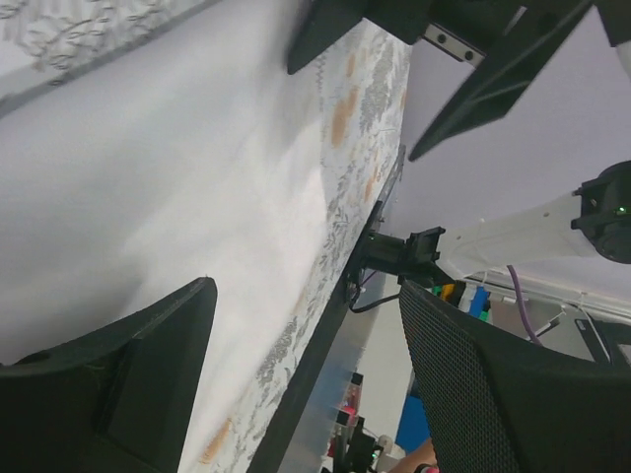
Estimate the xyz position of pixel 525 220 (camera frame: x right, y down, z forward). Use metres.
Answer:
(0.265, -0.024, 0.468)

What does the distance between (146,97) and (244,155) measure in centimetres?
8.2

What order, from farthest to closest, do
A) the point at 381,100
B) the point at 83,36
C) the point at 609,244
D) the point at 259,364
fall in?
1. the point at 381,100
2. the point at 609,244
3. the point at 259,364
4. the point at 83,36

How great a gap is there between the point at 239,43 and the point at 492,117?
14.3 cm

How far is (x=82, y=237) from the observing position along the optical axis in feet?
0.447

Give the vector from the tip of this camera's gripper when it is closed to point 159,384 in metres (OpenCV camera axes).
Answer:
(-0.036, 0.018, -0.054)

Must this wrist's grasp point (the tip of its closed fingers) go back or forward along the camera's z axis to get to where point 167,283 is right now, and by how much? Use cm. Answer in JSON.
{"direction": "forward", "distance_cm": 3.8}

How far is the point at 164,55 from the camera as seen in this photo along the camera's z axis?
5.93 inches

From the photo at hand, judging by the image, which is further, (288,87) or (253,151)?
(288,87)

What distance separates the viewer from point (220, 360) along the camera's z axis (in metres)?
0.259

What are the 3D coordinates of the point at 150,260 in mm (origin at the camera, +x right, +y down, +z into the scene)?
(-70, 9, 172)

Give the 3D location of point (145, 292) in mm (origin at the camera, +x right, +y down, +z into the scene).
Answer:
(-73, 24, 174)

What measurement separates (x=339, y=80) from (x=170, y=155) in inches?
8.99

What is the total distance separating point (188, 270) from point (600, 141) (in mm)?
757

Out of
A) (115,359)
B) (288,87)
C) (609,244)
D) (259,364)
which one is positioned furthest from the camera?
(609,244)

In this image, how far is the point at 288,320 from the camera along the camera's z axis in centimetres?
37.6

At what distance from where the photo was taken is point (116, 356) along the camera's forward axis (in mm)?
76

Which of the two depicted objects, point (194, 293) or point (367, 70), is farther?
point (367, 70)

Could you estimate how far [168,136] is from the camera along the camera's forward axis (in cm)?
16.3

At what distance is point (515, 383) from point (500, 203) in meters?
0.847

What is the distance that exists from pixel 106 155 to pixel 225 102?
7.7 centimetres

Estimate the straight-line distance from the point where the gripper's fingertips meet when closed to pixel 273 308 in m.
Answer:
0.187

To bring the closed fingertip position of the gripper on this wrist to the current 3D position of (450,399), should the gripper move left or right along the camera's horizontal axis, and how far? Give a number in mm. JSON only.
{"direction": "right", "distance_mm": 36}

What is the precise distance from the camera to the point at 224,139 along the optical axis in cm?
20.3

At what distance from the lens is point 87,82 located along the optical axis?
0.405ft

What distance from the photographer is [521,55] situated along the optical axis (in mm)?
173
